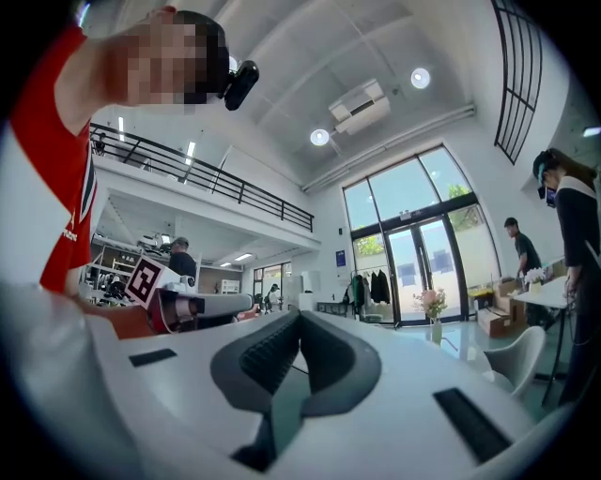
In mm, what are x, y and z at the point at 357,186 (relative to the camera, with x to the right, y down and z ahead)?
(1848, -1817, 4400)

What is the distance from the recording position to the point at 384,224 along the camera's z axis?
3.485 metres

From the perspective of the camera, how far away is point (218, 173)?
3043 mm

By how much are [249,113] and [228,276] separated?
7233 millimetres

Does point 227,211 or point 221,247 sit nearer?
point 227,211

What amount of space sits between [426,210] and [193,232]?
20.120 ft

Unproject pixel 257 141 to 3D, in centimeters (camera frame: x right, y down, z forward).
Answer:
(-146.5, -327.3, 399.3)

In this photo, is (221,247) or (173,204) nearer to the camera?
(173,204)

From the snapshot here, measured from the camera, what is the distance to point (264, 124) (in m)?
3.653

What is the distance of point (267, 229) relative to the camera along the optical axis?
335.9cm

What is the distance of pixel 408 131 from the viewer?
2711 millimetres

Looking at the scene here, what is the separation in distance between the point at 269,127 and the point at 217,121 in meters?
1.787

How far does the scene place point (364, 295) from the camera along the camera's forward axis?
10.009 ft

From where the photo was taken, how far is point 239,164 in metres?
3.490

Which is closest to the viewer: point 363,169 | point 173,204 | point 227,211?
point 173,204

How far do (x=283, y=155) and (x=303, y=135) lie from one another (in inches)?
40.12

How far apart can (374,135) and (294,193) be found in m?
3.322

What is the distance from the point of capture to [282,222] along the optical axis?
12.094ft

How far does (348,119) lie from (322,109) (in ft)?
3.232

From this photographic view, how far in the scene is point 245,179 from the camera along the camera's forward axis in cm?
348.5

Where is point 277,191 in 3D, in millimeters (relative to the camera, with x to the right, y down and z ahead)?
(-767, -1505, 4220)

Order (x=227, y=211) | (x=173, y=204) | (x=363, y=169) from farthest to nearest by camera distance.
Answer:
(x=363, y=169), (x=227, y=211), (x=173, y=204)

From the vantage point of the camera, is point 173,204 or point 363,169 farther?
point 363,169
